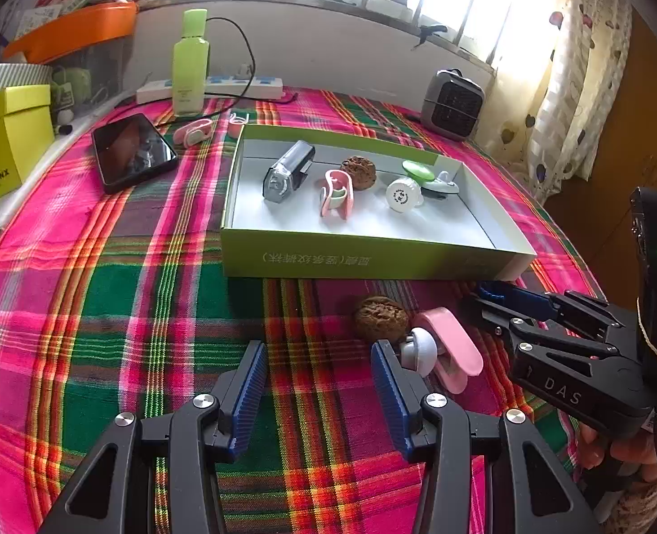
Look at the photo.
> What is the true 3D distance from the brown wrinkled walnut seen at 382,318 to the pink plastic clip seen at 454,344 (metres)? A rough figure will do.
0.04 metres
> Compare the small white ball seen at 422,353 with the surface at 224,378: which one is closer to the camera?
the surface at 224,378
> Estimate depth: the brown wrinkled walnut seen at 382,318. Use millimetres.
130 millimetres
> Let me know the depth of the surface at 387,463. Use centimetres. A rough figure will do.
10 centimetres
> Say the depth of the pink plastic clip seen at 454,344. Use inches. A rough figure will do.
5 inches
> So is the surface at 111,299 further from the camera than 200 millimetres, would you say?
no
